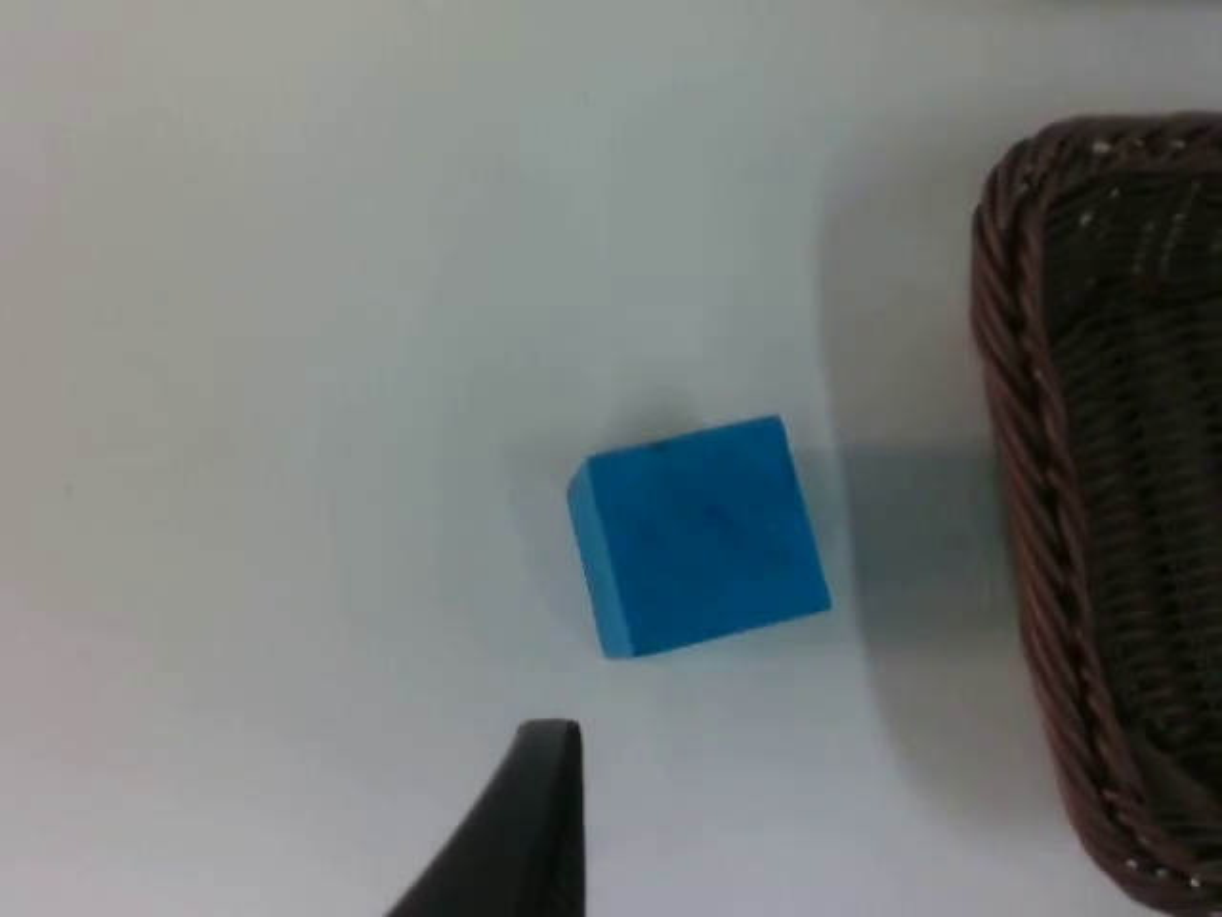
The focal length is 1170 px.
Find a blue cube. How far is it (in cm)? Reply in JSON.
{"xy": [703, 539], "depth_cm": 27.3}
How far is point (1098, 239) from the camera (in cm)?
32.2
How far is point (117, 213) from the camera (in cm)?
31.4
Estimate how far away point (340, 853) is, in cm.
29.2
